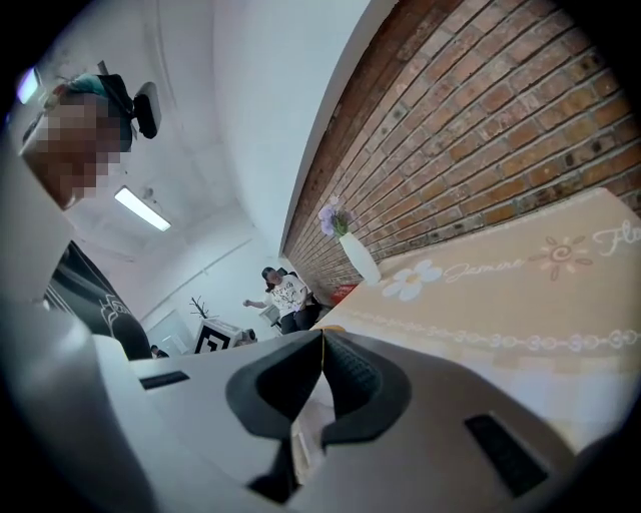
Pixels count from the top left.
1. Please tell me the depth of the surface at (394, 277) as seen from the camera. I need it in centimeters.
Around 48.0 cm.
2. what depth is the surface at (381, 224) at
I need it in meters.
Looks like 0.775 m.
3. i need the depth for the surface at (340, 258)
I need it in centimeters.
Its depth is about 135.1 cm.
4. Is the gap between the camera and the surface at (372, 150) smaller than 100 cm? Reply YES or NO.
YES
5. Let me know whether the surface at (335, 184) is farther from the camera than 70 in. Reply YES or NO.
NO
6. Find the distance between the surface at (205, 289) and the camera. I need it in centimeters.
263.5 cm.
